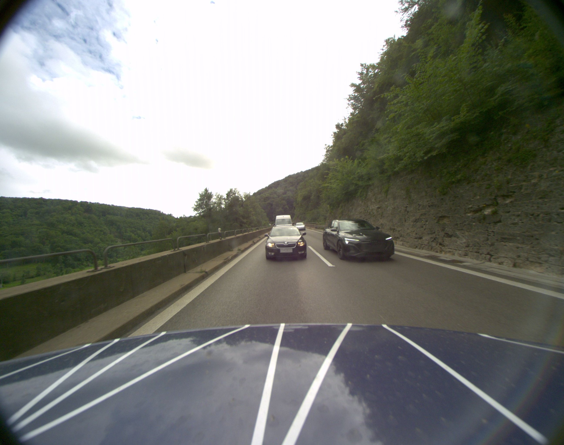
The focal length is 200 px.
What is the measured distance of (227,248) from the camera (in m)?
10.7

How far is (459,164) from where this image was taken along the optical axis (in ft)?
26.1

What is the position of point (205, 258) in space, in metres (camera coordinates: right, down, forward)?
(-3.06, 1.34, 7.84)

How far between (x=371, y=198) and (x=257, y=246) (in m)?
9.75

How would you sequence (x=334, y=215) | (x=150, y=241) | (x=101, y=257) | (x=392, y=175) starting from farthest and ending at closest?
1. (x=150, y=241)
2. (x=334, y=215)
3. (x=392, y=175)
4. (x=101, y=257)

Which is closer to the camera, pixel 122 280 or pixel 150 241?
pixel 122 280

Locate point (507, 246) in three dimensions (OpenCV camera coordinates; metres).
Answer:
(6.39, 0.62, 5.64)

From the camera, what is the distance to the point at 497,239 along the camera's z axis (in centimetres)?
591

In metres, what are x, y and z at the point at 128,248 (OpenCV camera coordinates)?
(-55.27, 8.40, 70.83)

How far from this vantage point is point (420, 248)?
9.09 meters

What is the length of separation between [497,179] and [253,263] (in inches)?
352

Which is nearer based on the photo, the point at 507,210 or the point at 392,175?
the point at 507,210

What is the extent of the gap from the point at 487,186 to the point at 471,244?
2010mm

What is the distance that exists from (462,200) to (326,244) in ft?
18.8

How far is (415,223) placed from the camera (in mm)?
9841

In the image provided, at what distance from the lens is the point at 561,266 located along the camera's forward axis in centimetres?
448

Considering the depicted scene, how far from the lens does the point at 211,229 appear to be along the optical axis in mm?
75299

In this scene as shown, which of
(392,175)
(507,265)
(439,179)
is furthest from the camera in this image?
(392,175)

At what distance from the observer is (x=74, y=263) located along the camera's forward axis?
123 inches

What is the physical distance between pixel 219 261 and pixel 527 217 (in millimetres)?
10019

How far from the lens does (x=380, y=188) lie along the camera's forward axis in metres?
14.6

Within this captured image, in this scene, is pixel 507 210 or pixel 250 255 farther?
pixel 250 255

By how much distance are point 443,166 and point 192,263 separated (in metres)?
11.1
